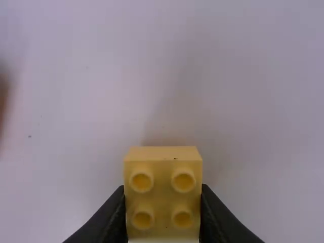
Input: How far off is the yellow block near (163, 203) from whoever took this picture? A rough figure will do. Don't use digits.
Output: Eighty-one millimetres.
